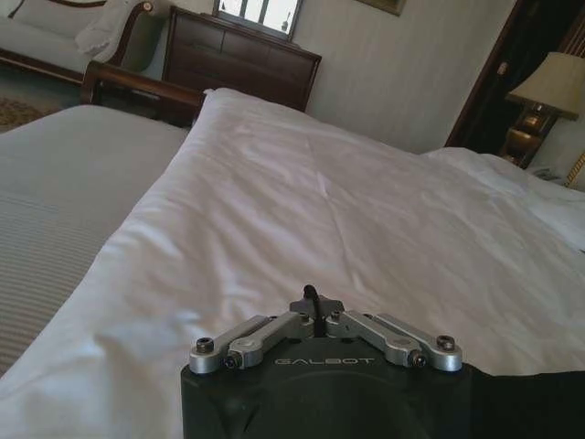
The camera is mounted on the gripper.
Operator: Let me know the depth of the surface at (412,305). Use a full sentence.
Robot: From where the picture was taken, the surface at (412,305) is about 47 centimetres away.
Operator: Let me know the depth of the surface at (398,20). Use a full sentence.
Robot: From where the picture was taken, the surface at (398,20) is about 317 centimetres away.
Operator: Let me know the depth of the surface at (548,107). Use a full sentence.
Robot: From where the picture was taken, the surface at (548,107) is about 221 centimetres away.
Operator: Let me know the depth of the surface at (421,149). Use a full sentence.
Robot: From where the picture was taken, the surface at (421,149) is about 372 centimetres away.
